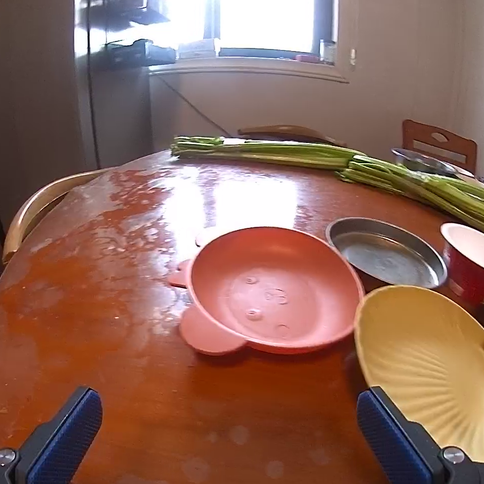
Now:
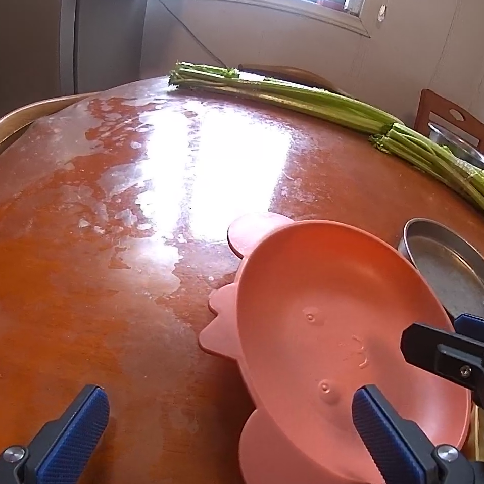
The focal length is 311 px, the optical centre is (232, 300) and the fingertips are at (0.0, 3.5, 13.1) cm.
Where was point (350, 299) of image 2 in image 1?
[278, 268]
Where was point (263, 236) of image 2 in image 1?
[214, 238]
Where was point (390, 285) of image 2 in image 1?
[306, 256]
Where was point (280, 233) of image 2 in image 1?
[225, 235]
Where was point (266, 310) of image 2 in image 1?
[215, 277]
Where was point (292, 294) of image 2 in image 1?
[236, 270]
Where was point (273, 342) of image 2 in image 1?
[219, 292]
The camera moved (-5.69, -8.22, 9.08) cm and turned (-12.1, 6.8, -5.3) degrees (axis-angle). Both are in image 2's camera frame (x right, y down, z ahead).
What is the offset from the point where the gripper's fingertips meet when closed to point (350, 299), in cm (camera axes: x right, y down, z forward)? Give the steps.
In image 1: (278, 268)
Lens distortion: small
Corrected for the turn = (278, 268) rotated by (12.1, -6.8, 5.3) degrees = (248, 203)
Parallax in x = 248 - 350 = -102 px
Pixels from centre = 248 - 232 = 16 px
Depth = (focal length * move right - pixels from centre * move ahead) / parallax = (311 * (-5.69) - 16 * 9.08) / (-102) = (-1769.59 - 145.28) / (-102) = -1914.87 / (-102) = 18.8 cm
Right of the camera ~ 7.6 cm
Down from the camera ~ -0.1 cm
Offset = (right, down, depth) - fingertips = (7.6, -0.1, 18.8) - (0.0, 3.5, 13.1) = (7.6, -3.6, 5.7) cm
Between the fingers? no
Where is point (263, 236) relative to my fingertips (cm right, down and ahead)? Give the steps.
In image 1: (214, 238)
Lens distortion: small
Corrected for the turn = (214, 238) rotated by (12.1, -6.8, 5.3) degrees = (183, 161)
Parallax in x = 183 - 263 = -80 px
Pixels from centre = 183 - 232 = -49 px
Depth = (focal length * move right - pixels from centre * move ahead) / parallax = (311 * (-5.69) - (-49) * 9.08) / (-80) = (-1769.59 - (-444.92)) / (-80) = -1324.67 / (-80) = 16.6 cm
Right of the camera = (x - centre x) * depth / focal length = (263 - 232) * 16.6 / 311 = 1.7 cm
Down from the camera = (y - centre y) * depth / focal length = (236 - 300) * 16.6 / 311 = -3.4 cm
Offset = (right, down, depth) - fingertips = (1.7, -3.4, 16.6) - (0.0, 3.5, 13.1) = (1.7, -6.9, 3.5) cm
Between the fingers? no
